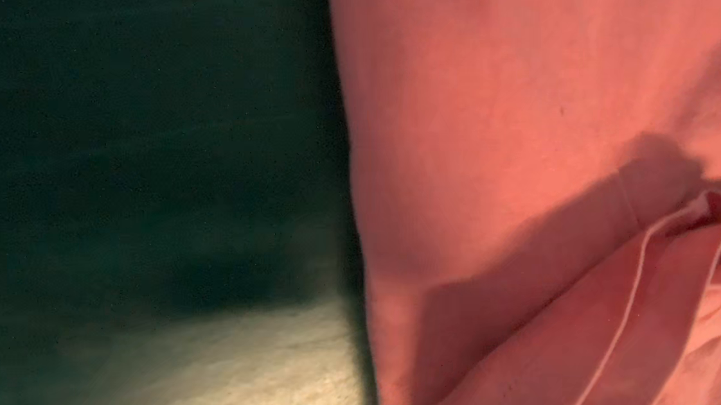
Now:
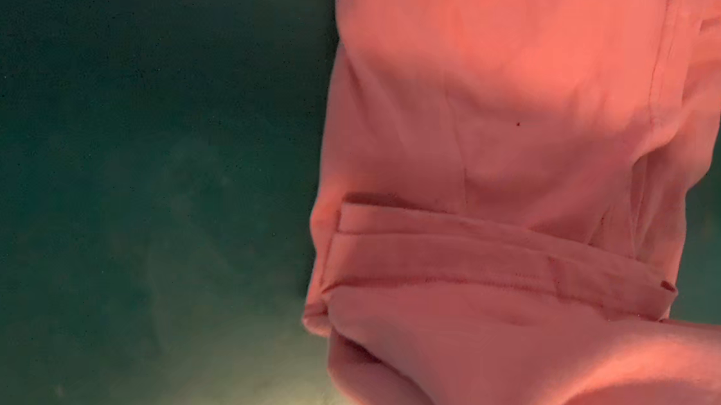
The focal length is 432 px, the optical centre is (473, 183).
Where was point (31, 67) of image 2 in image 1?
out of view
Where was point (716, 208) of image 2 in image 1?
out of view
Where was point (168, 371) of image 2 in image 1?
out of view
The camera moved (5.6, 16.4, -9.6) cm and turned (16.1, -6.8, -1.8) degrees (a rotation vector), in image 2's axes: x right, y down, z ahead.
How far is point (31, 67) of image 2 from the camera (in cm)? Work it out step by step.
In image 1: out of view, so can't triangulate
Depth ≈ 16.8 cm
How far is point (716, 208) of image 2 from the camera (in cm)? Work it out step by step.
In image 1: out of view, so can't triangulate
Depth ≈ 31.9 cm
